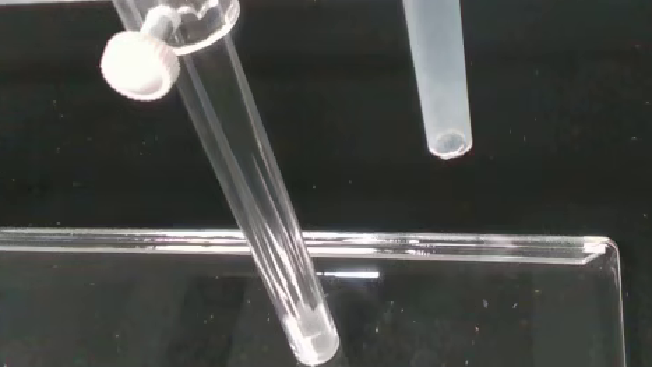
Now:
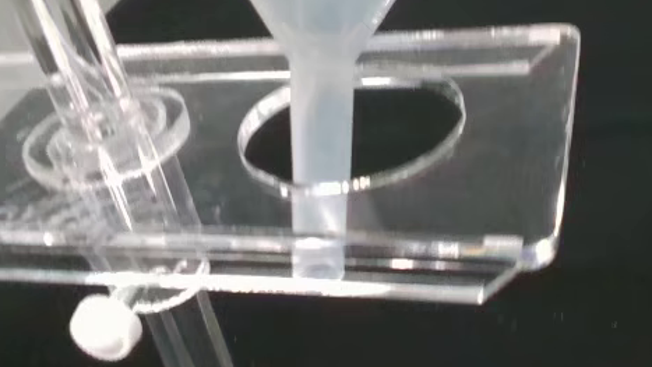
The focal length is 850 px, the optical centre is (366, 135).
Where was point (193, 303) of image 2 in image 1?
[219, 51]
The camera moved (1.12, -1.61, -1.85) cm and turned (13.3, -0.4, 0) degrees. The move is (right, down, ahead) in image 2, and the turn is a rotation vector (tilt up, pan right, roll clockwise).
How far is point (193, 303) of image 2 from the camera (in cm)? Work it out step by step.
Same point in image 1: (219, 51)
Lens distortion: small
Without the rotation = (219, 51) rotated by (-13.3, 0.4, 0) degrees = (225, 249)
Disparity in y = 249 − 303 = -54 px
Pixels from centre = 249 − 135 = 114 px
Depth = (focal length × move down − pixels from centre × move ahead) ÷ disparity = (850 × (-1.61) − 114 × (-1.85)) ÷ (-54) = (-1368.5 − (-210.9)) ÷ (-54) = -1157.6 ÷ (-54) = 21.4 cm
